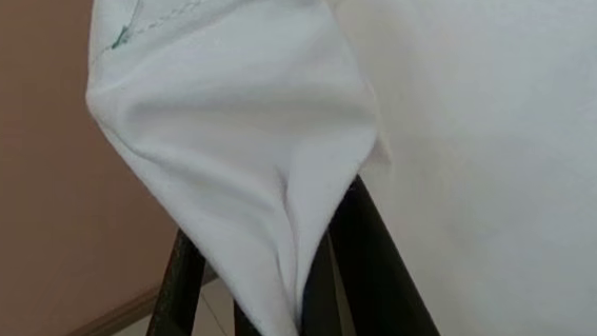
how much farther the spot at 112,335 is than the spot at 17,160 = 20.3 centimeters
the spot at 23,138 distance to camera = 75.3 centimeters
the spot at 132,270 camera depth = 97.0 centimeters
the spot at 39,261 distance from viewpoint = 87.5 centimeters
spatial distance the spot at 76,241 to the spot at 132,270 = 11.1 centimeters
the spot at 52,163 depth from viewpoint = 79.6 centimeters
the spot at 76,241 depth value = 88.8 centimeters
